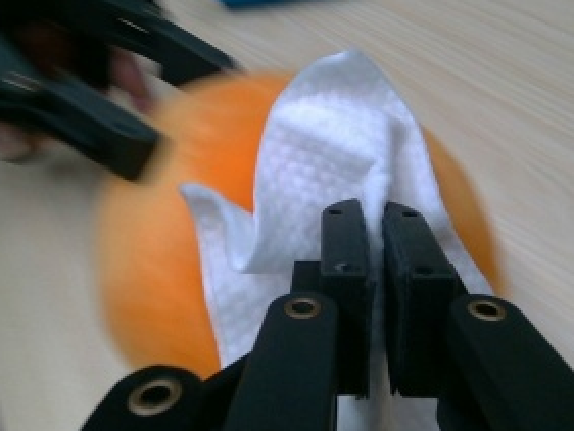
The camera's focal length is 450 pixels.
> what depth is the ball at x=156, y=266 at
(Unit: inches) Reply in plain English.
From the viewpoint of this photo, the ball at x=156, y=266 is 4.5 in away.
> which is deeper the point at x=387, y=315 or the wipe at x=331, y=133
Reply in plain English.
Of the point at x=387, y=315 and the wipe at x=331, y=133, the more distant from the viewpoint is the wipe at x=331, y=133.
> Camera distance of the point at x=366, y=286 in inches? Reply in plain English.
The z-distance from the camera to the point at x=366, y=286 is 2.9 in.
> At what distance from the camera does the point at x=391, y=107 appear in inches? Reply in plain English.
The point at x=391, y=107 lies at roughly 5.4 in from the camera.
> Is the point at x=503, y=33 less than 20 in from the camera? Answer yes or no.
Yes.
